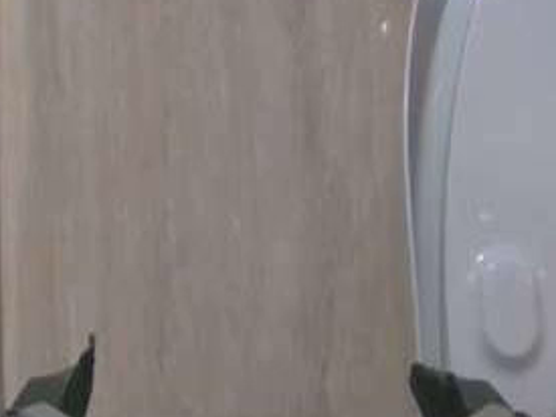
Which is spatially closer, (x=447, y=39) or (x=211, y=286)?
(x=447, y=39)

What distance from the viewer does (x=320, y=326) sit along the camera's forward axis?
0.676 meters

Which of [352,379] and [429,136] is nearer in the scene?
[429,136]

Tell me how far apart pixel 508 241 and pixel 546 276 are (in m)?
0.023

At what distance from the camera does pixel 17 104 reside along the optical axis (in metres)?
0.695

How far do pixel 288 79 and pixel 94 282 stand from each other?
261 mm

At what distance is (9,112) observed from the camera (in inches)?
27.32

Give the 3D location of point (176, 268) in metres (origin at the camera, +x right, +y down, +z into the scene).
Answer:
(-0.107, 0.048, 0.681)

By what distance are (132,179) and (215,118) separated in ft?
0.331

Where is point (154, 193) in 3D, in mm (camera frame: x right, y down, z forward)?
(-132, -11, 689)

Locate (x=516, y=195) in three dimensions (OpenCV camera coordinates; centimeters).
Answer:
(12.7, -0.5, 36.2)

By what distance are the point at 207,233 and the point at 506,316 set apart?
0.394m

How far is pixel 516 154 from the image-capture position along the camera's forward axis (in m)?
0.368

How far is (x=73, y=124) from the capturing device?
0.695 metres

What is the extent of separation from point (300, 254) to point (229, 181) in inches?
3.69

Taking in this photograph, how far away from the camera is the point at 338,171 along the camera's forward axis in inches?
27.46

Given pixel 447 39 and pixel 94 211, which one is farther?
pixel 94 211

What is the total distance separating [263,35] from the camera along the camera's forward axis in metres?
0.714

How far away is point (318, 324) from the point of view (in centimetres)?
67.6

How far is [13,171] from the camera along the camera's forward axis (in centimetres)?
68.7

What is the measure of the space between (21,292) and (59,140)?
0.127 m
